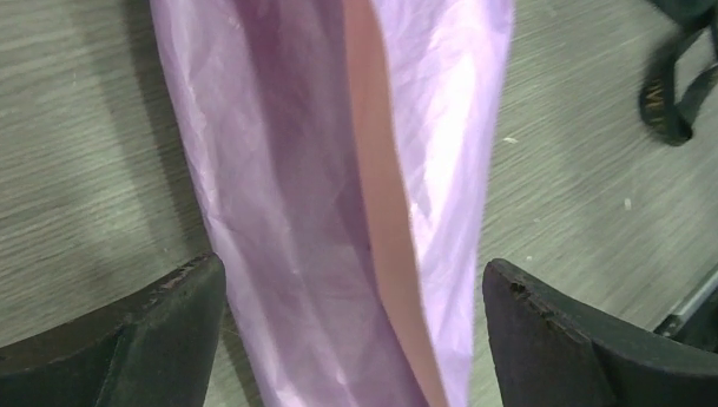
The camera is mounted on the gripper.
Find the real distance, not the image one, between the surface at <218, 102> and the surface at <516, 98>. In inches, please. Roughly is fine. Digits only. 7
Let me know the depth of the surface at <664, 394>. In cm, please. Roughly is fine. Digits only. 6
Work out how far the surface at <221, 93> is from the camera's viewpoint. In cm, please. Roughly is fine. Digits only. 18
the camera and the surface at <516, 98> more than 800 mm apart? no
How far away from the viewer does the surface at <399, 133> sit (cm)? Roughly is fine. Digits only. 18
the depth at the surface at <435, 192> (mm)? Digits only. 190
